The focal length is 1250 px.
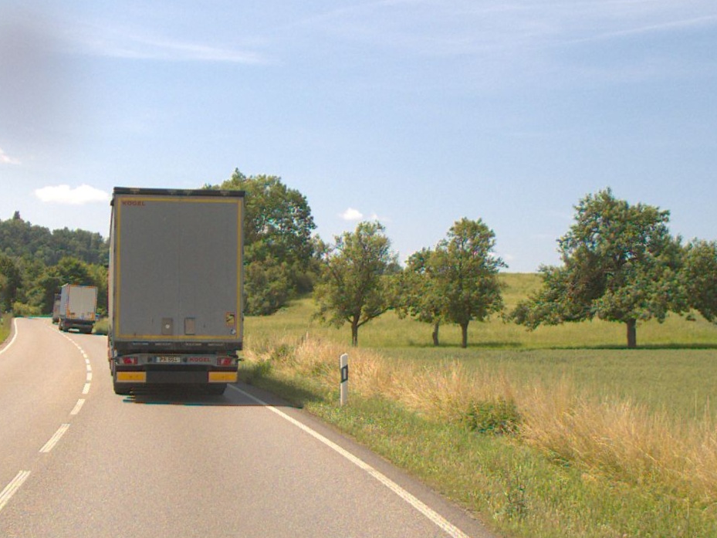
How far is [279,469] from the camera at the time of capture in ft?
43.0

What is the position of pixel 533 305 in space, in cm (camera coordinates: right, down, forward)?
(823, 167, 5999)

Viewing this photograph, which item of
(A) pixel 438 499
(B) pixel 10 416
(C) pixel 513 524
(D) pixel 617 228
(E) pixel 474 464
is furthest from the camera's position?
(D) pixel 617 228

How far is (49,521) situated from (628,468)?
5777mm

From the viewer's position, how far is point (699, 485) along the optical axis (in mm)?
11094

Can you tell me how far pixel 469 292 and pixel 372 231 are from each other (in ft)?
19.4

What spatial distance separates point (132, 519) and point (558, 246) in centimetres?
5420

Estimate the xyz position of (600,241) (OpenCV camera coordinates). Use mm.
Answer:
(11641, -1239, 61887)

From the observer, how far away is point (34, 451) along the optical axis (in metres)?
14.5

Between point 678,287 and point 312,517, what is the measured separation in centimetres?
4972

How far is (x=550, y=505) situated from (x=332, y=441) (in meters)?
6.18

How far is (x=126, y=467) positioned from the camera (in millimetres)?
13080

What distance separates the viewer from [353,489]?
38.2ft

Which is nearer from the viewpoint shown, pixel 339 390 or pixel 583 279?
pixel 339 390

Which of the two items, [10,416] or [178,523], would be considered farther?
[10,416]

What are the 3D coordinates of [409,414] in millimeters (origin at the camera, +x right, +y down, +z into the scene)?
(756, 2073, 18625)

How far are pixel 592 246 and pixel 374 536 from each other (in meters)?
55.1

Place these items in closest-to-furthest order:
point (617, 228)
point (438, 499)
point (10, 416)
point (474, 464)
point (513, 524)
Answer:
point (513, 524) < point (438, 499) < point (474, 464) < point (10, 416) < point (617, 228)

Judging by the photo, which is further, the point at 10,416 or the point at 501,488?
the point at 10,416

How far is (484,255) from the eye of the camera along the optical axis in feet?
203

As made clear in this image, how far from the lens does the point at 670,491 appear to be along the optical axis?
457 inches

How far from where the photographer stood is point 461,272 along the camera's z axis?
202ft

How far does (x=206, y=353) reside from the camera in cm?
2586
